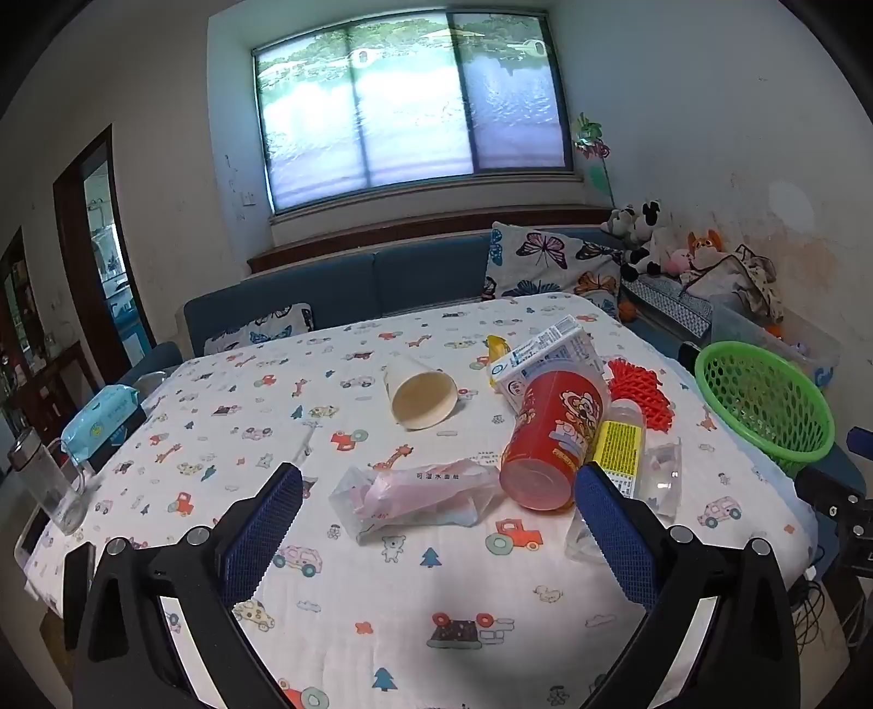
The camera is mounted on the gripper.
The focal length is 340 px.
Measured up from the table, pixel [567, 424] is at 7.6 cm.
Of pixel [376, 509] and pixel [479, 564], pixel [479, 564] is lower.
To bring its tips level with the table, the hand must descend 14.5 cm.
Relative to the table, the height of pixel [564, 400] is 8.0 cm.
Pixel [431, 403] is 1.9 cm above the table.
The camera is 23.9 cm above the table.
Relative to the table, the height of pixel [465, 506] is 2.4 cm.
